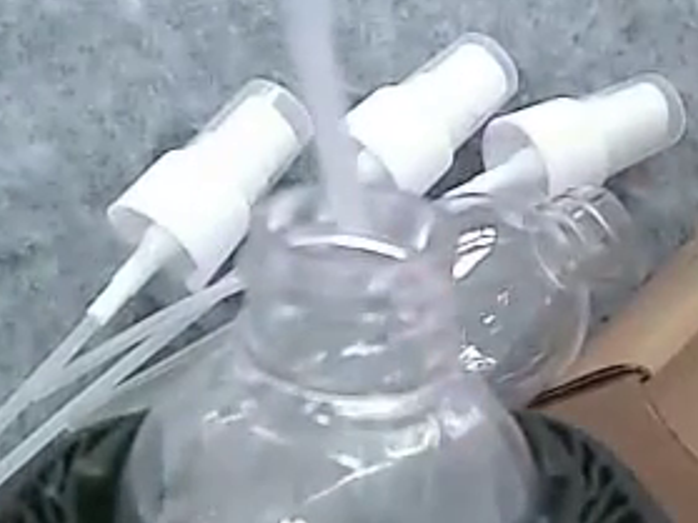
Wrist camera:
<question>Where along the depth axis is the spot at pixel [281, 389], counting from the camera?</question>
<answer>11.9 centimeters.</answer>
<question>Range to the spot at pixel [106, 48]?</question>
<answer>23.9 centimeters.</answer>
<question>How far does the camera sit from the spot at pixel [311, 456]?</question>
<answer>11.7 centimeters.</answer>
<question>Please report the distance between the lens and the spot at pixel [474, 66].</question>
<answer>25.1 centimeters.</answer>
